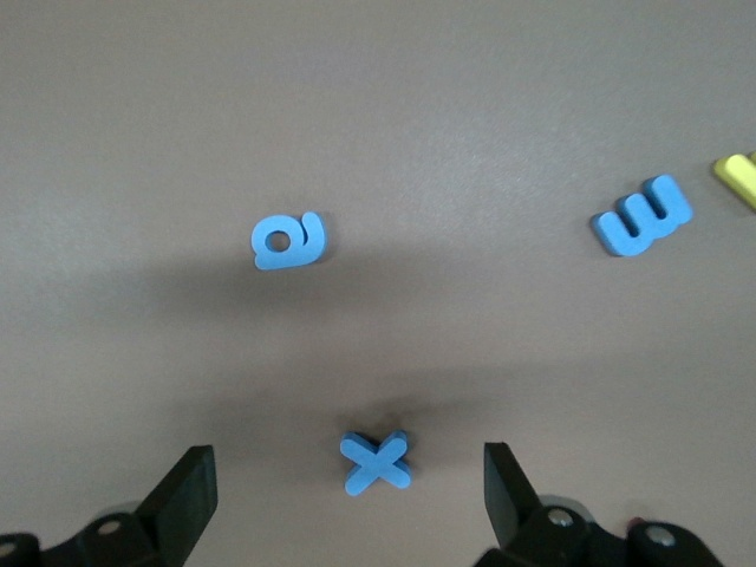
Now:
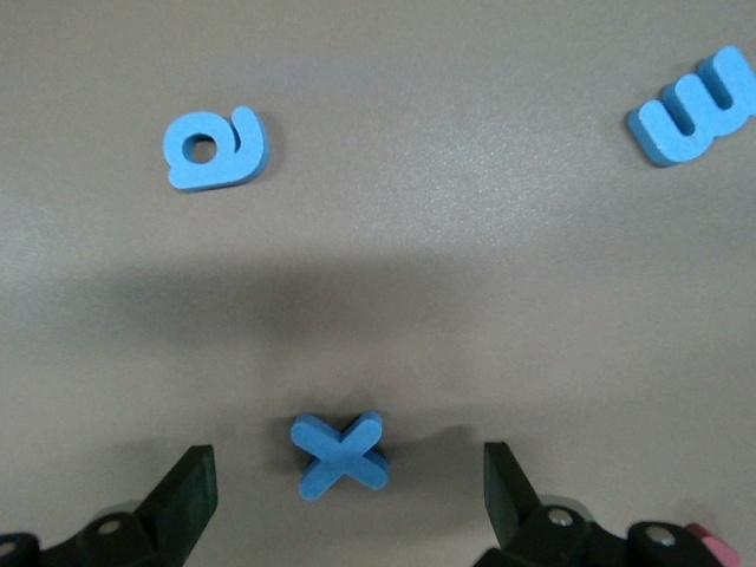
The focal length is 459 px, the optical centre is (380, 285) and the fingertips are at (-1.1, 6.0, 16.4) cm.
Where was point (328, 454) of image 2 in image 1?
[367, 462]
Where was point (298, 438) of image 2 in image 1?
[345, 450]
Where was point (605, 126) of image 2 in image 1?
[575, 227]
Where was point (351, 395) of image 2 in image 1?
[384, 418]
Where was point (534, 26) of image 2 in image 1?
[524, 152]
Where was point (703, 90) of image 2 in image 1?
[646, 205]
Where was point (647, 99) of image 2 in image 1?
[606, 209]
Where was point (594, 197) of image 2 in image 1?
[567, 277]
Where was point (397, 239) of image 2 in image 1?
[420, 305]
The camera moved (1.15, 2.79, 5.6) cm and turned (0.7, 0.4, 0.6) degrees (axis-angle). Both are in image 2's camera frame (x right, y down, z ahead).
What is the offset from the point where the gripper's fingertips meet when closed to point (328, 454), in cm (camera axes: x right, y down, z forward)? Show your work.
Match in image 1: (367, 462)
Lens distortion: small
With the camera's turn undone = (367, 462) rotated by (-0.7, -0.4, -0.6) degrees = (366, 469)
Disparity in x = 366 - 328 = 38 px
Pixels from centre = 366 - 380 = -14 px
Depth = (focal length × move right - pixels from centre × move ahead) / disparity = (459 × 1.15 - (-14) × 5.6) / 38 = (527.85 - (-78.4)) / 38 = 606.25 / 38 = 16.0 cm
Right of the camera = (x - centre x) × depth / focal length = (328 - 380) × 16.0 / 459 = -1.8 cm
Down from the camera = (y - centre y) × depth / focal length = (454 - 285) × 16.0 / 459 = 5.9 cm
Offset = (right, down, depth) - fingertips = (-1.8, 5.9, 16.0) - (-1.1, 6.0, 16.4) = (-0.7, -0.1, -0.4) cm
Between the fingers? yes
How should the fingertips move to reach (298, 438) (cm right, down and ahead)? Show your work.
Match in image 1: (345, 450)
Lens distortion: small
With the camera's turn undone = (345, 450) rotated by (-0.7, -0.4, -0.6) degrees = (343, 457)
Disparity in x = 343 - 298 = 45 px
Pixels from centre = 343 - 380 = -37 px
Depth = (focal length × move right - pixels from centre × move ahead) / disparity = (459 × 1.15 - (-37) × 5.6) / 45 = (527.85 - (-207.2)) / 45 = 735.05 / 45 = 16.3 cm
Right of the camera = (x - centre x) × depth / focal length = (298 - 380) × 16.3 / 459 = -2.9 cm
Down from the camera = (y - centre y) × depth / focal length = (438 - 285) × 16.3 / 459 = 5.4 cm
Offset = (right, down, depth) - fingertips = (-2.9, 5.4, 16.3) - (-1.1, 6.0, 16.4) = (-1.8, -0.6, -0.1) cm
Between the fingers? yes
